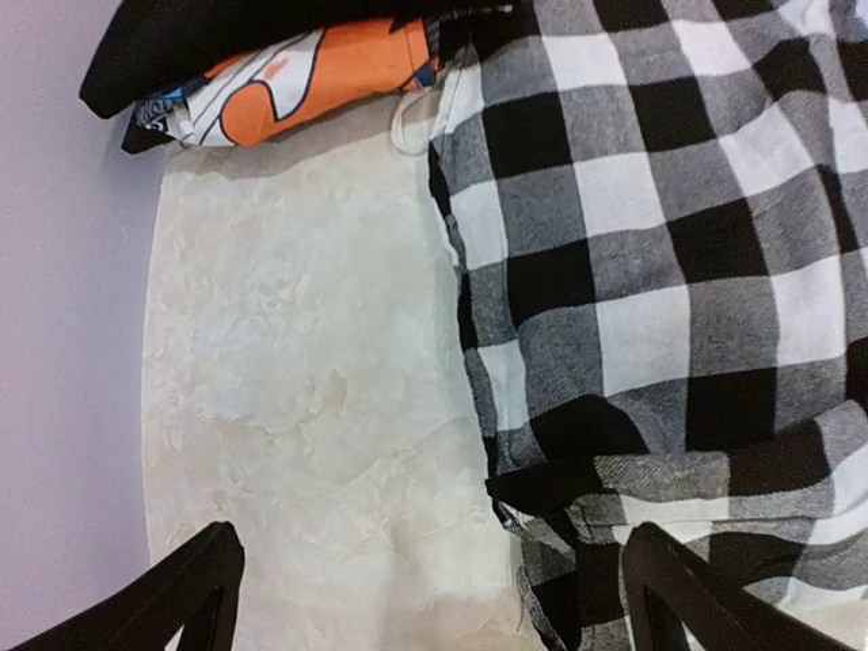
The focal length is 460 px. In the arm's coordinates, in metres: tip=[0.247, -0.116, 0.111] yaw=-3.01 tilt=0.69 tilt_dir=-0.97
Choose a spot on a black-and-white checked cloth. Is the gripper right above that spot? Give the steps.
Black-and-white checked cloth: at (648, 163)
Going straight down, the gripper lands at: (508, 487)
Offset right in the image ≈ 0.069 m
Offset up in the image ≈ 0.144 m
Image right, in the arm's axes = (cos(yaw), sin(yaw)) = (cos(-3.01), sin(-3.01)) = (-0.991, -0.131)
Image up, in the arm's axes = (-sin(yaw), cos(yaw)) = (0.131, -0.991)
Move = offset right × image right + offset up × image up = 0.069 × (-0.991, -0.131) + 0.144 × (0.131, -0.991) = (-0.050, -0.152) m
New position = tip + move = (0.247, -0.116) + (-0.050, -0.152) = (0.197, -0.268) m
Length of the move = √((-0.050)² + (-0.152)²) = 0.160 m
Lined up (within 0.02 m)? 0.160 ≥ 0.02, so no
